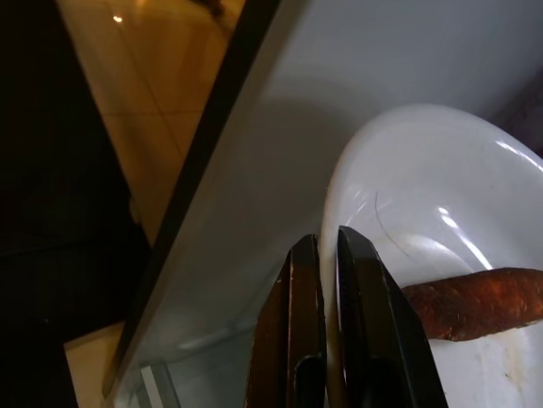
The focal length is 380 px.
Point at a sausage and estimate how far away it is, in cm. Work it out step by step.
Location: (483, 305)
Opposite edges: (477, 272), (490, 335)
Apparent size = sqrt((490 - 477)**2 + (335 - 272)**2) = 64 px
Physical size ~ 2.3 cm
Depth = focal length * physical size / apparent size = 380 * 2.3 / 64 = 13.7 cm
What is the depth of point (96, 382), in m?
0.68
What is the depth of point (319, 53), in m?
0.18
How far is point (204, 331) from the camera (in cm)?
50.2
